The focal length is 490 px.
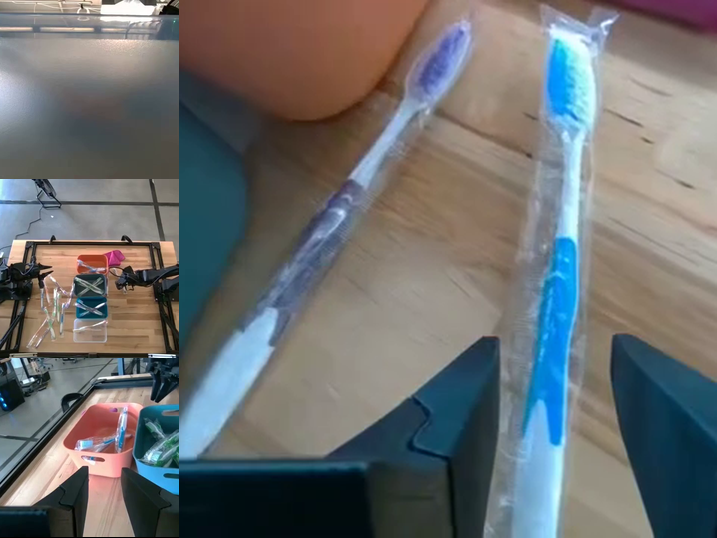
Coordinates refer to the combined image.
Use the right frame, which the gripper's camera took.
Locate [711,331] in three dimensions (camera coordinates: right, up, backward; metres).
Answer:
(0.077, -0.018, -0.132)

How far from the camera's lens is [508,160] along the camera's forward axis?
161mm

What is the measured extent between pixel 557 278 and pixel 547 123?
5.4cm

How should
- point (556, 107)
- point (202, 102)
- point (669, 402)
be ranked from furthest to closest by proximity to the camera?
point (202, 102), point (556, 107), point (669, 402)

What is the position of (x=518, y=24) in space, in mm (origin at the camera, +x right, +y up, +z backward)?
(26, 87, -171)

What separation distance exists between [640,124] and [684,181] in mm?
24

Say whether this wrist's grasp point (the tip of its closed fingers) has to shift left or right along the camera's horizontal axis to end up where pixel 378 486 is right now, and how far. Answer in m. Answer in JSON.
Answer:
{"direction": "left", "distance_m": 0.031}

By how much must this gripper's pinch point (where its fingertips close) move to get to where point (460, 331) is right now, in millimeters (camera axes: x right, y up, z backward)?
(-22, -1, -48)

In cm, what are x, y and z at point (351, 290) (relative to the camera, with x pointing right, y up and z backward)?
(-3.1, -0.7, -16.9)

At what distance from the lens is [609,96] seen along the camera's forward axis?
6.12 inches

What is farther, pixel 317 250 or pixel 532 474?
pixel 317 250

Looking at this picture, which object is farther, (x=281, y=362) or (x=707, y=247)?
(x=281, y=362)

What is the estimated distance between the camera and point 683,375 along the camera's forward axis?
0.254 feet

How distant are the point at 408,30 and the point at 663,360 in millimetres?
142

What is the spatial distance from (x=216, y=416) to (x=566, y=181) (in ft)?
0.448

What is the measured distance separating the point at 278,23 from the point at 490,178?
0.073 metres

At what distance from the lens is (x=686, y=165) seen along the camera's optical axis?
14.3 cm

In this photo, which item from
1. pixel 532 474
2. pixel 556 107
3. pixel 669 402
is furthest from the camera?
pixel 556 107

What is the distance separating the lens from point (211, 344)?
0.591 feet

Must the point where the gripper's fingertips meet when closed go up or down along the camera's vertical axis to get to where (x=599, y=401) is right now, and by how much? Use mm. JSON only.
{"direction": "down", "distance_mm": 20}

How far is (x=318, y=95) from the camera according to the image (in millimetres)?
159

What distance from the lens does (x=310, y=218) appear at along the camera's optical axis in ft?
0.587

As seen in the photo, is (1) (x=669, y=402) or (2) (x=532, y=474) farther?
(2) (x=532, y=474)

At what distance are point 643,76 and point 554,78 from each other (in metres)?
0.030

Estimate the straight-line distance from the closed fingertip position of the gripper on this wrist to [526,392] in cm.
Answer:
4.2

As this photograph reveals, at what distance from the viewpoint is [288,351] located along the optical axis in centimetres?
17.1

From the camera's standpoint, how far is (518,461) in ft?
0.456
